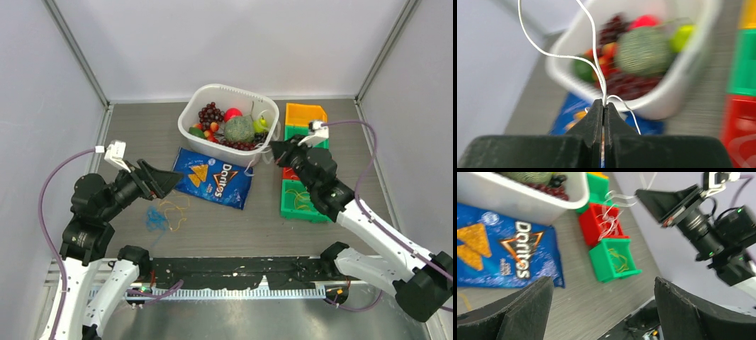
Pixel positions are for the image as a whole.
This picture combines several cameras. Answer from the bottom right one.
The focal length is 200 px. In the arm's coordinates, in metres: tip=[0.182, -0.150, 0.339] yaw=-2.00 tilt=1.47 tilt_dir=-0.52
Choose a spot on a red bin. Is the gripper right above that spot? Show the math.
Red bin: at (597, 233)
Going straight down, the gripper lands at: (486, 337)
Error right in the picture ≈ 0.195 m
Error up in the picture ≈ 0.299 m
Picture right, in the arm's axes = (cos(yaw), sin(yaw)) = (cos(-2.00), sin(-2.00)) = (-0.416, -0.909)
Picture up, in the arm's axes = (-sin(yaw), cos(yaw)) = (0.909, -0.416)
Move = error right × picture right + error up × picture up = 0.195 × (-0.416, -0.909) + 0.299 × (0.909, -0.416) = (0.191, -0.302) m
Goal = tip + move = (0.182, -0.150) + (0.191, -0.302) = (0.373, -0.452) m
Distance to move = √(0.191² + (-0.302)²) = 0.357 m
Lined up (within 0.02 m)? 0.357 ≥ 0.02, so no
